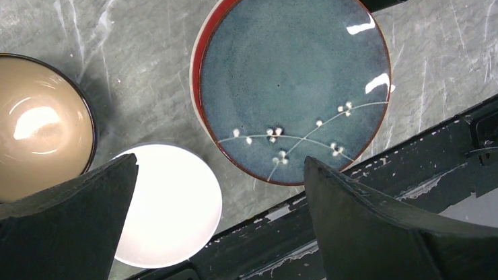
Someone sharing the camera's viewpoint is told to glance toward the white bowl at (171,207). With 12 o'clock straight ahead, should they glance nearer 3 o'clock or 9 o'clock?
9 o'clock
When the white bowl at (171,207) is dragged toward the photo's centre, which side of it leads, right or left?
right
